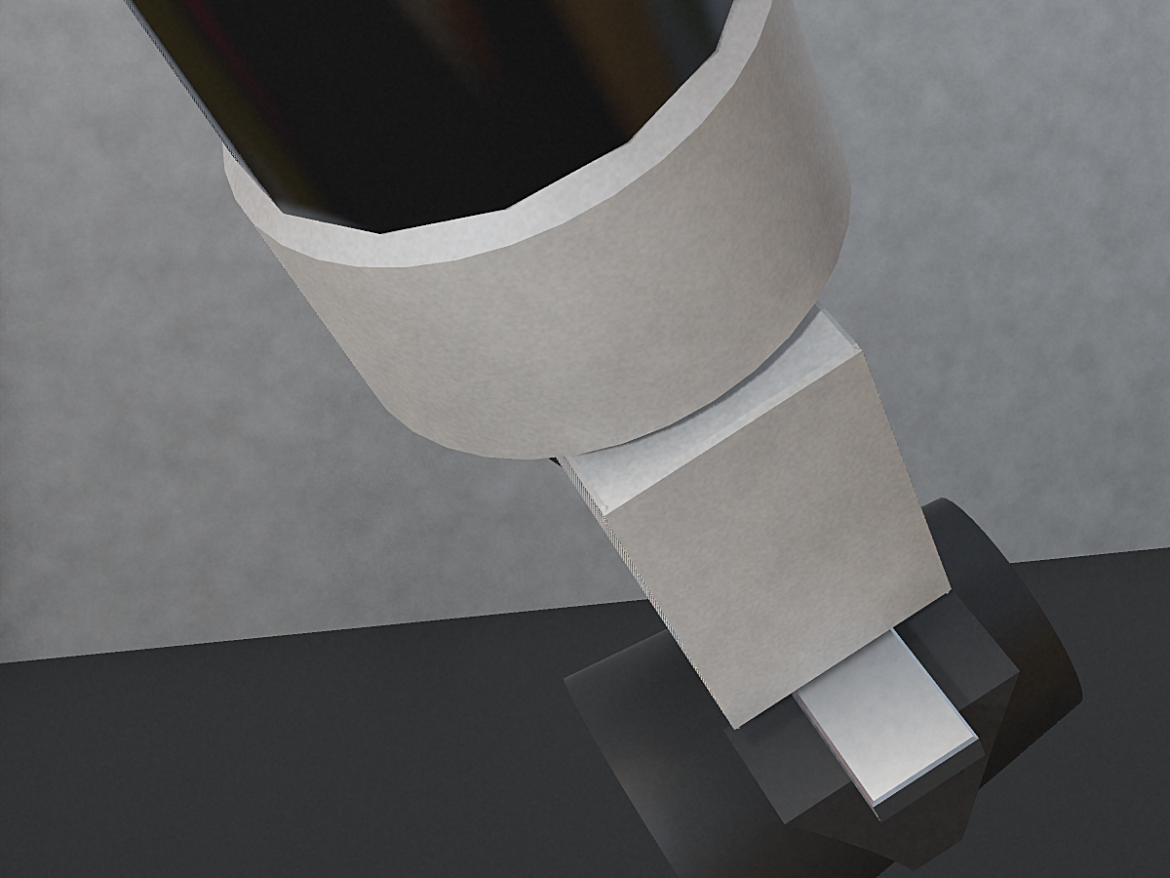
Find the distance between pixel <94, 179> and pixel <195, 612>. I need it in centimeters. Digits only.
71
Guess how far pixel <467, 180> is from the lens. I need it in centimeters. Digits only.
19
Checking: how far is pixel <94, 179> from my camera right now in centimeters? Digits only.
260
